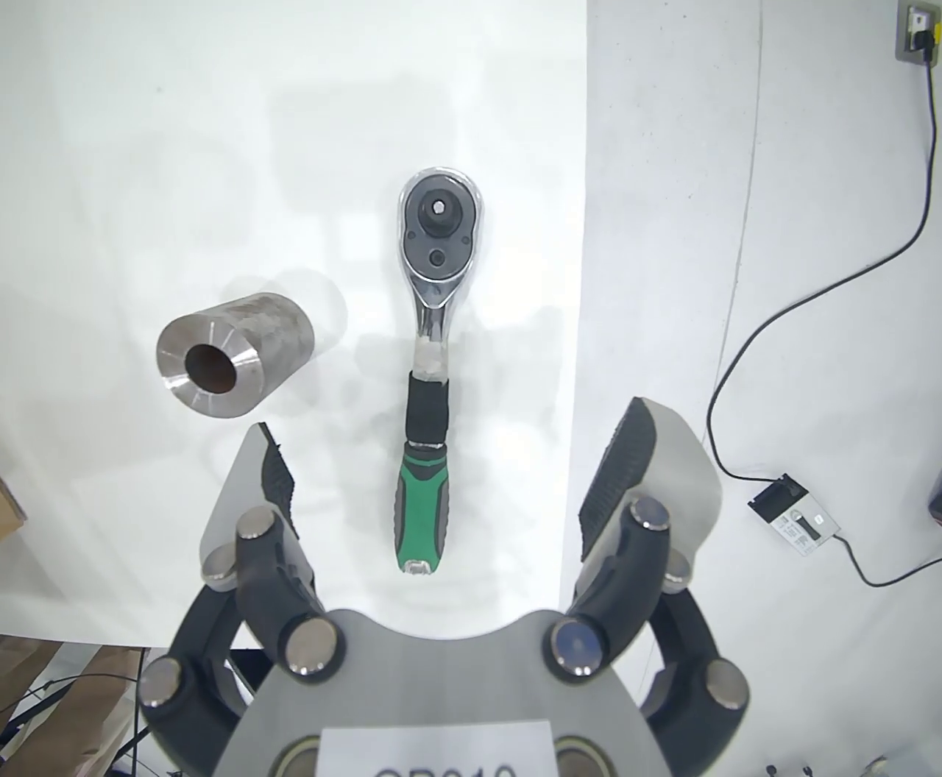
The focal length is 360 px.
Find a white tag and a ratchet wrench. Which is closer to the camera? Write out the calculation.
White tag: at (433, 751), depth ≈ 4.7 cm
Ratchet wrench: at (431, 354), depth ≈ 15.8 cm
Depths: 4.7 < 15.8
Closer to the camera: white tag
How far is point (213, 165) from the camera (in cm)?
13.7
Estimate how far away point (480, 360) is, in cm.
17.5
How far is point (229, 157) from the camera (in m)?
0.136
